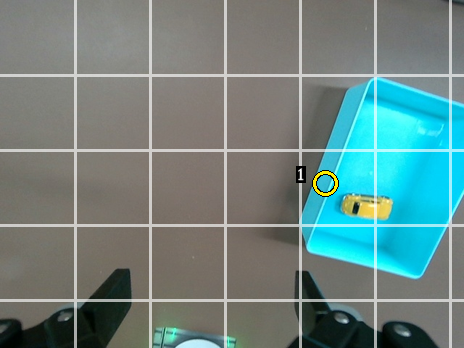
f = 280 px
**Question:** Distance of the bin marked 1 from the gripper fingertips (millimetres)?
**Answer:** 368 mm

